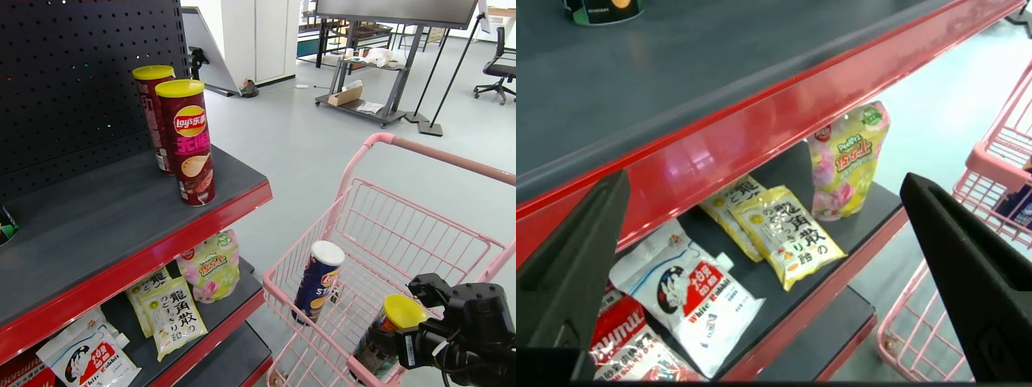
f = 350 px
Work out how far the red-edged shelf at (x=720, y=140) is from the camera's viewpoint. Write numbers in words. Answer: Two hundred seven millimetres.
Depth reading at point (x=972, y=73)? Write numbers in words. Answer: Two thousand two hundred eighty-six millimetres.
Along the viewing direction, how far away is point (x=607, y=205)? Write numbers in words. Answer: One hundred four millimetres.
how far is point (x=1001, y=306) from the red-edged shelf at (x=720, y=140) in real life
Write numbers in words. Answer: One hundred sixty millimetres.
